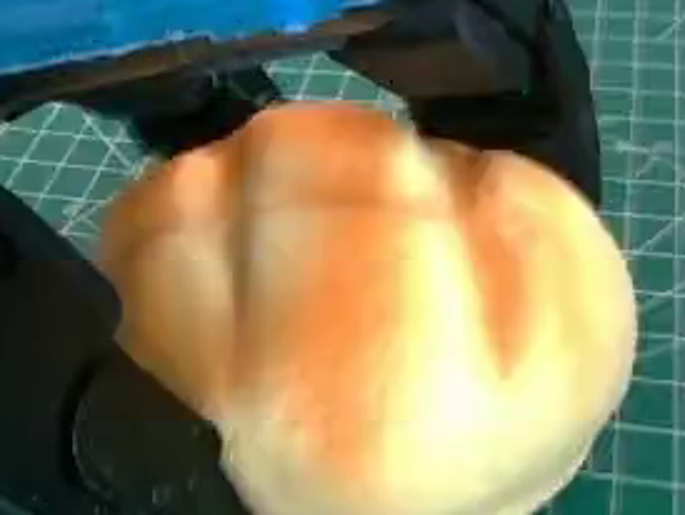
the surface at (x=311, y=413) depth value = 10.9 cm
depth offset the surface at (x=608, y=53) relative to the surface at (x=348, y=411) = 11.5 cm
the surface at (x=646, y=141) distance from viewpoint = 20.3 cm
depth to the surface at (x=558, y=433) = 11.8 cm
